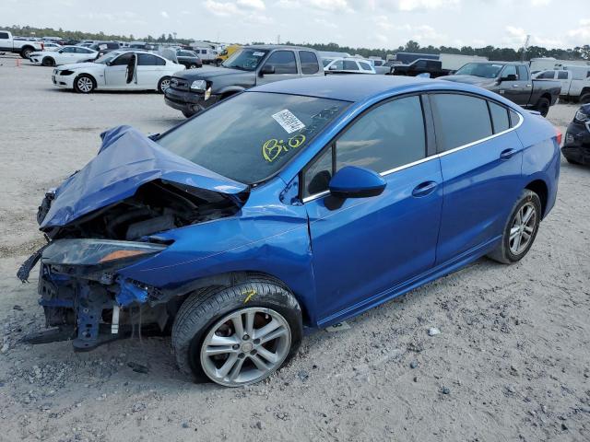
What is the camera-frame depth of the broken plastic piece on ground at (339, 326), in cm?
348.6
